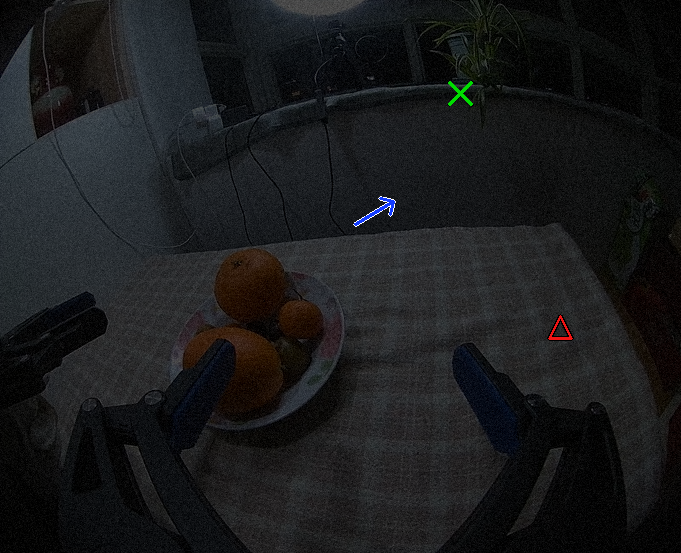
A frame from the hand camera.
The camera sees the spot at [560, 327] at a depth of 18 cm.
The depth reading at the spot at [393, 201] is 52 cm.
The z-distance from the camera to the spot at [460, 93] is 35 cm.
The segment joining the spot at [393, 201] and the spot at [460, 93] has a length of 26 cm.
